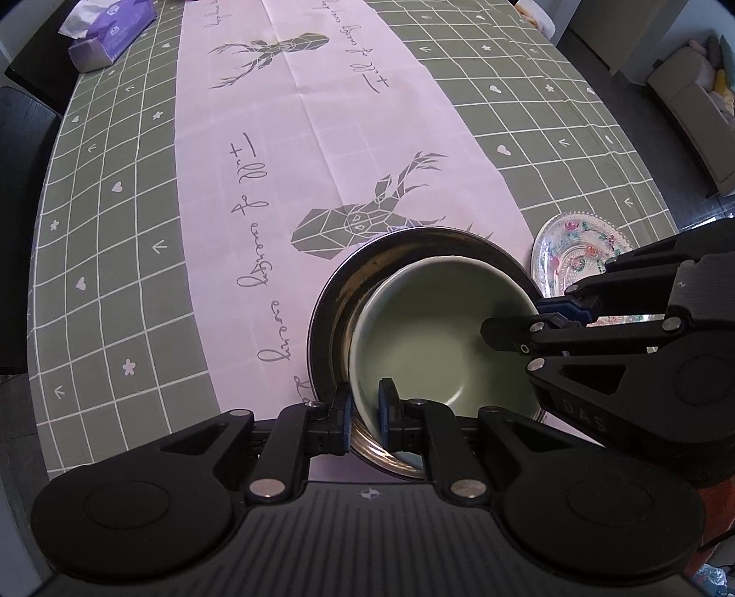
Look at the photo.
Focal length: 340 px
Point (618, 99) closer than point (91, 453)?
No

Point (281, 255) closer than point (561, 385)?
No

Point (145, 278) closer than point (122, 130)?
Yes

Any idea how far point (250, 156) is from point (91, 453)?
32.5 centimeters

